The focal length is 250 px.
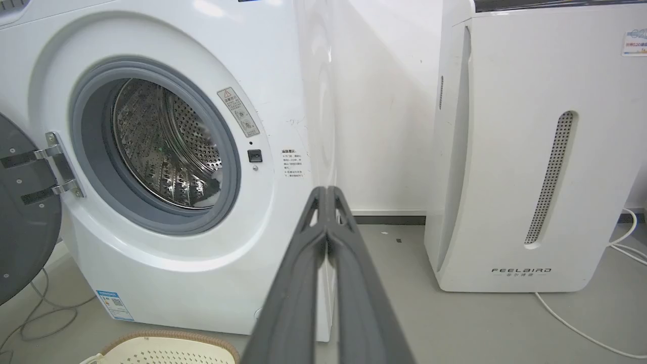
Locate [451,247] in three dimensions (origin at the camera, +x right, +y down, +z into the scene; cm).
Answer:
(32.7, 17.1, 62.4)

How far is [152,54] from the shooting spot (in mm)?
373

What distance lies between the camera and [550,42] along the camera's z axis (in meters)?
0.40

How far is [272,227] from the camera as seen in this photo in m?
0.45

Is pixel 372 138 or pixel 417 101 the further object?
pixel 372 138

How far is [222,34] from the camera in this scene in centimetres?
33.1

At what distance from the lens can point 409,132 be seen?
2.780 ft

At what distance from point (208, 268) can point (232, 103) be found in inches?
13.70

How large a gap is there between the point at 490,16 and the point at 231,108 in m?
0.46

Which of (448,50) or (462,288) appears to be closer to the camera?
(448,50)

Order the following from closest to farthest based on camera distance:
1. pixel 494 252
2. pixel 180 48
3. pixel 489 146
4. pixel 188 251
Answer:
pixel 180 48 → pixel 489 146 → pixel 188 251 → pixel 494 252

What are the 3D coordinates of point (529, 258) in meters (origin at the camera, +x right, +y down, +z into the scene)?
(0.507, 0.192, 0.589)

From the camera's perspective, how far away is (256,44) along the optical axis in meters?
0.33

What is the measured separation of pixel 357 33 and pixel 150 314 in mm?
978

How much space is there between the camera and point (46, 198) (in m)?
0.46

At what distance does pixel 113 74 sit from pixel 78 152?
0.20 metres

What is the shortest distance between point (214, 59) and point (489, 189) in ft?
1.89

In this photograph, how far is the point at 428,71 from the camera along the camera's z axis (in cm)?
76.2

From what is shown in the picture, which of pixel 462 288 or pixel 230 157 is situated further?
pixel 462 288

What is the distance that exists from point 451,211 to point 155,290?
2.422ft

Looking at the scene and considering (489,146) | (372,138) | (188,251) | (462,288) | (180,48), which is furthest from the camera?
(372,138)

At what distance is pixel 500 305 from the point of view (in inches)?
25.14

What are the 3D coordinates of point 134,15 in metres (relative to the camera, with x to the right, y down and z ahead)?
(-0.267, -0.235, 0.340)
